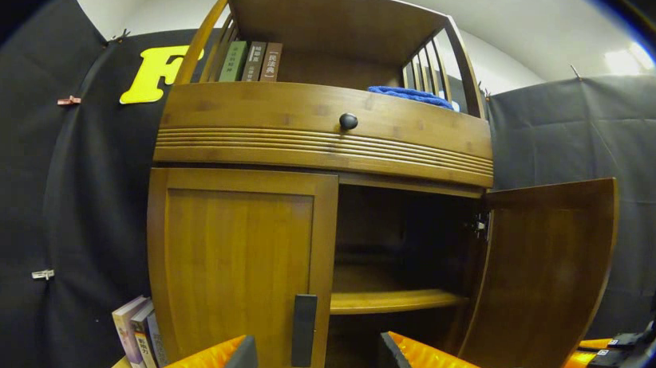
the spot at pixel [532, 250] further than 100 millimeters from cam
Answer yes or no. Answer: Yes
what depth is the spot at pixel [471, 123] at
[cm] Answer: Approximately 41.2 centimeters.
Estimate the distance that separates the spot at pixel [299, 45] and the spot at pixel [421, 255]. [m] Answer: Somewhere around 0.851 meters.
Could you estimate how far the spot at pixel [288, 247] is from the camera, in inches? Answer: Estimated at 13.7 inches.
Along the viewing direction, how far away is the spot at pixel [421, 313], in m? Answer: The spot at pixel [421, 313] sits about 0.543 meters away.
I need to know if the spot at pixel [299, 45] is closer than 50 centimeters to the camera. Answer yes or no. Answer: No
